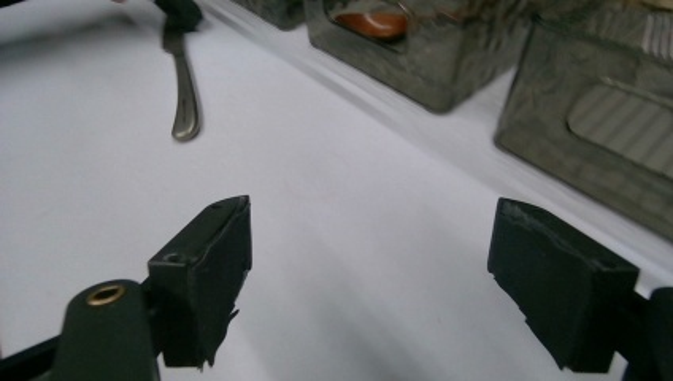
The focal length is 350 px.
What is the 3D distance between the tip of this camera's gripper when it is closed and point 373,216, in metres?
0.07

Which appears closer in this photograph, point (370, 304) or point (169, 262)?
point (169, 262)

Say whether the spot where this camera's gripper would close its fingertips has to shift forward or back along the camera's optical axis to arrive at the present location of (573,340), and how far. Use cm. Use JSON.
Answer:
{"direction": "back", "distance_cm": 4.4}

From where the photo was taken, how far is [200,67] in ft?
0.96

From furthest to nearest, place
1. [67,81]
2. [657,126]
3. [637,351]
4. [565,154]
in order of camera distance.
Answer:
[67,81]
[565,154]
[657,126]
[637,351]

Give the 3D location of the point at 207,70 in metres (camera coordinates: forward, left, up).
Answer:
(0.289, 0.108, 0.102)

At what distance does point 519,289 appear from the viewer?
3.37 inches

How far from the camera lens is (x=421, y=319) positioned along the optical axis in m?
0.15

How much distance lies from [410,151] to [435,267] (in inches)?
3.04

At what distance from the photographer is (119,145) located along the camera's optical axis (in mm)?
238

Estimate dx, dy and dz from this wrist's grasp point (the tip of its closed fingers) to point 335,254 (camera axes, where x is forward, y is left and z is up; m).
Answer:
(0.059, 0.009, -0.023)

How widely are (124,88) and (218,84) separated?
82 millimetres

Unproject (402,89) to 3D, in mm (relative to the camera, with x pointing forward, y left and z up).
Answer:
(241, -47, 71)

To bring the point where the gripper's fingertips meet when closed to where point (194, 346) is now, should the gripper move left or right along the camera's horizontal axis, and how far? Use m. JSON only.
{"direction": "left", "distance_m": 0.036}

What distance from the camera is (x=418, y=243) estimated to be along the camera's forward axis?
17.1cm

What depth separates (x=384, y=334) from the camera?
0.15 metres

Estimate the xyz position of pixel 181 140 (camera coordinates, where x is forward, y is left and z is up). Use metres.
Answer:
(0.236, 0.105, 0.035)

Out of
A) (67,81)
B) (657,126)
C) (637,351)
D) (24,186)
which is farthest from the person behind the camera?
(67,81)

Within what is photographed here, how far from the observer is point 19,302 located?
169 millimetres

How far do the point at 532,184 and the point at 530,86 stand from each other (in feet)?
0.17

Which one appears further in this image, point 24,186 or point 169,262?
point 24,186

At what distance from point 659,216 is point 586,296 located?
139mm

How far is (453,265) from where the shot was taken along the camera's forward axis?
162mm

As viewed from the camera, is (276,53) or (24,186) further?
(276,53)

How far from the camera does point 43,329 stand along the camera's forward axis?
0.525ft

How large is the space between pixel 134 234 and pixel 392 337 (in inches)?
5.82

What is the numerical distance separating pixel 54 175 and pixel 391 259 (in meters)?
0.22
